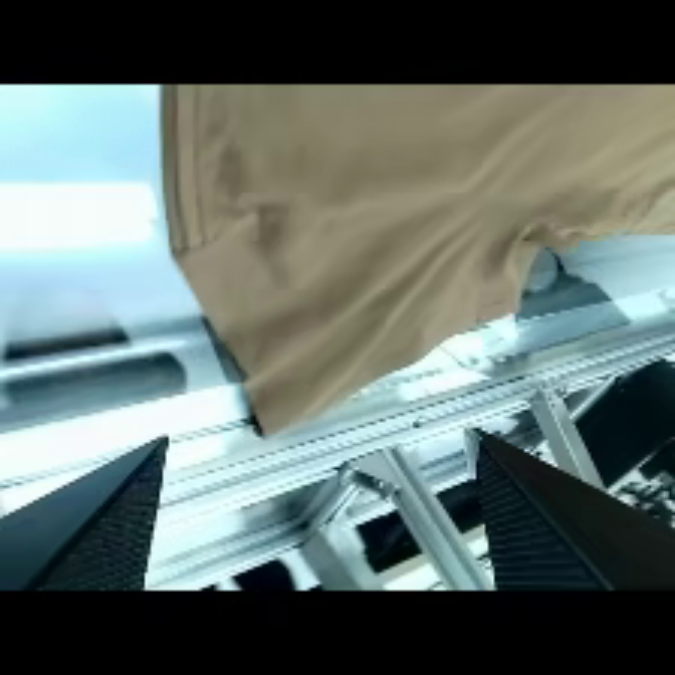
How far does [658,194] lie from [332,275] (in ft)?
0.814

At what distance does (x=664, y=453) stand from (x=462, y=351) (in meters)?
0.310

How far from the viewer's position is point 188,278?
278mm

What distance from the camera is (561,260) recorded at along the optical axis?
1.576 ft

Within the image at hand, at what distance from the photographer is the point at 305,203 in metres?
0.279

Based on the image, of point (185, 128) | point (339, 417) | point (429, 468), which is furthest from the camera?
point (429, 468)

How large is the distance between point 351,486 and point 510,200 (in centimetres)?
23.0

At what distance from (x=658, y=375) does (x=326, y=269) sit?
0.504m

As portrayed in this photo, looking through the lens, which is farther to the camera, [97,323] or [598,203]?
[598,203]

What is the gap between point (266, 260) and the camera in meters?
0.293

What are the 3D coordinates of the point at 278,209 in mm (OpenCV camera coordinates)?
(-14, -53, 274)

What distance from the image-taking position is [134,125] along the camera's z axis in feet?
0.704

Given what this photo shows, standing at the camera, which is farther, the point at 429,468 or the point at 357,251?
the point at 429,468

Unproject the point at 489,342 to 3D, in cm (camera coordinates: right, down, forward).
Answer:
(12.2, -0.5, 50.3)

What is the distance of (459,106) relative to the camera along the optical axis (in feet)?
0.925

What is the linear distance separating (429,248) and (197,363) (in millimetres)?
124

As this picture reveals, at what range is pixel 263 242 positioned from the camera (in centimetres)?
28.4

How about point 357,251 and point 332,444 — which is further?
point 332,444

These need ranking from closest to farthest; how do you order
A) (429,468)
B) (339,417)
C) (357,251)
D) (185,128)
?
(185,128), (357,251), (339,417), (429,468)

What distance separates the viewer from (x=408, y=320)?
392 millimetres

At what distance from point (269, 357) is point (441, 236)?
0.101 meters

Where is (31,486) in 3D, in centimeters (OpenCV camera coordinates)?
(-13.7, 6.7, 35.0)

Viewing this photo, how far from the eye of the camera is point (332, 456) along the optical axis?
0.475 meters
